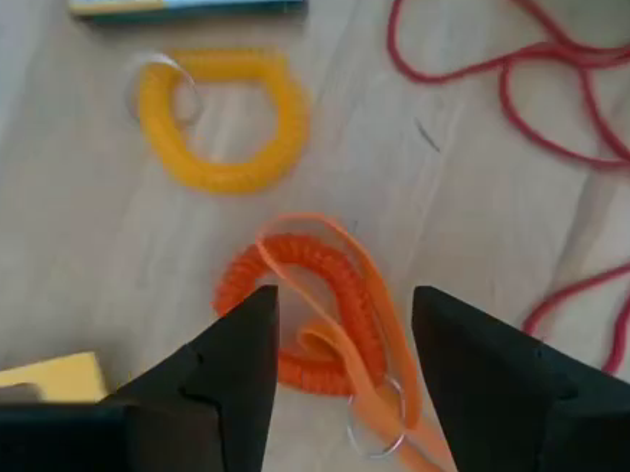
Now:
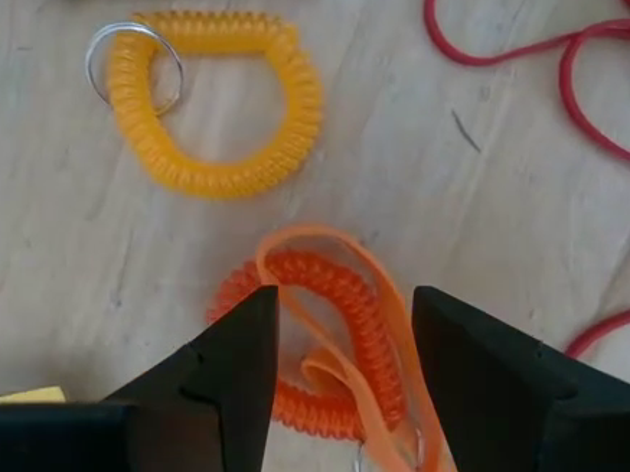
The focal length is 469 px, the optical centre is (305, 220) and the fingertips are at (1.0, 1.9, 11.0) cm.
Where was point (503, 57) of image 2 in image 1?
[453, 75]
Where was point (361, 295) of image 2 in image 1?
[347, 271]
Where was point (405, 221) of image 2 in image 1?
[382, 211]
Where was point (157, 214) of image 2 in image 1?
[176, 207]
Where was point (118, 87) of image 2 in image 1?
[145, 106]
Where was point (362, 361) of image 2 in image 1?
[350, 329]
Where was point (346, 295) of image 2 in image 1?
[335, 271]
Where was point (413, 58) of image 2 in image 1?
[380, 79]
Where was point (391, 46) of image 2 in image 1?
[362, 70]
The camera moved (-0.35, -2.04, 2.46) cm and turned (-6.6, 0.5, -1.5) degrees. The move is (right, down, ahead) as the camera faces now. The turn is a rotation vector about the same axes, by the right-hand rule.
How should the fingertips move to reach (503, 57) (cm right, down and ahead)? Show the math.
In image 1: (453, 75)
Lens distortion: small
Corrected for the turn = (453, 75) rotated by (6.6, -0.5, 1.5) degrees = (459, 18)
Parallax in x = 459 - 503 = -44 px
Pixels from centre = 459 - 305 = 154 px
Depth = (focal length × move right - pixels from centre × move ahead) / parallax = (469 × (-0.35) - 154 × 2.46) / (-44) = (-164.15 - 378.84) / (-44) = -542.99 / (-44) = 12.3 cm
Right of the camera = (x - centre x) × depth / focal length = (503 - 305) × 12.3 / 469 = 5.2 cm
Down from the camera = (y - centre y) × depth / focal length = (57 - 220) × 12.3 / 469 = -4.3 cm
From the fingertips = (right, down, depth) - fingertips = (5.2, -4.3, 12.3) - (1.0, 1.9, 11.0) = (4.2, -6.2, 1.3) cm
Between the fingers? no
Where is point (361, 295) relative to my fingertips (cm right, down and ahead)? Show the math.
In image 1: (347, 271)
Lens distortion: small
Corrected for the turn = (347, 271) rotated by (6.6, -0.5, 1.5) degrees = (342, 218)
Parallax in y = 218 - 295 = -77 px
Pixels from centre = 218 - 220 = -2 px
Depth = (focal length × move down - pixels from centre × move ahead) / parallax = (469 × (-2.04) - (-2) × 2.46) / (-77) = (-956.76 - (-4.92)) / (-77) = -951.84 / (-77) = 12.4 cm
Right of the camera = (x - centre x) × depth / focal length = (361 - 305) × 12.4 / 469 = 1.5 cm
Down from the camera = (y - centre y) × depth / focal length = (295 - 220) × 12.4 / 469 = 2.0 cm
From the fingertips = (right, down, depth) - fingertips = (1.5, 2.0, 12.4) - (1.0, 1.9, 11.0) = (0.5, 0.1, 1.4) cm
Between the fingers? maybe
